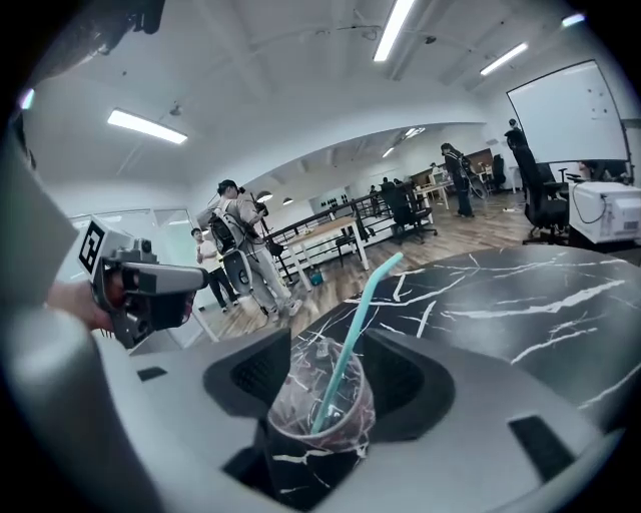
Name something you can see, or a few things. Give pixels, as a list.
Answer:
- cup (315, 431)
- straw (356, 321)

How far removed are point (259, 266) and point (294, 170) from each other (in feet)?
10.93

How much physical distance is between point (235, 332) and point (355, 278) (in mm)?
1863

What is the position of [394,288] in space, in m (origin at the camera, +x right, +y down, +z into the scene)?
(0.163, 0.079, 0.332)

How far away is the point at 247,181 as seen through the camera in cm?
271.6

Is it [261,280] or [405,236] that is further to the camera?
[405,236]

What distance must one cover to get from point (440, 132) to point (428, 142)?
0.75 meters

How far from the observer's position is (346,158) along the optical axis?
3.79 meters

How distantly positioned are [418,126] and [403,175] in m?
1.62

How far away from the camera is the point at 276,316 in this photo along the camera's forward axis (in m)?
1.78

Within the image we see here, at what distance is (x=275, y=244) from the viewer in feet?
7.73

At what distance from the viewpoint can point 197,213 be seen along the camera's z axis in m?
2.83

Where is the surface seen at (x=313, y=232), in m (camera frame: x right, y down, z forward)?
(-0.148, -0.302, 2.085)

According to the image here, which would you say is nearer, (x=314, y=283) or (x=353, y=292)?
(x=353, y=292)

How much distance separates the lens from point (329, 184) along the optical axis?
3.98 metres

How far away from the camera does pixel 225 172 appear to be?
2.66m

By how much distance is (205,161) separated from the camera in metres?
2.58

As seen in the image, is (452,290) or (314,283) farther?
(314,283)
